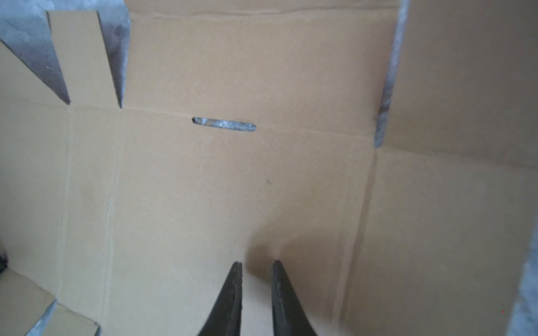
the cardboard at (x=232, y=189) camera distance: 11 cm
the cardboard at (x=232, y=189) in-plane fingertip correction: left: 1 cm / up: 3 cm
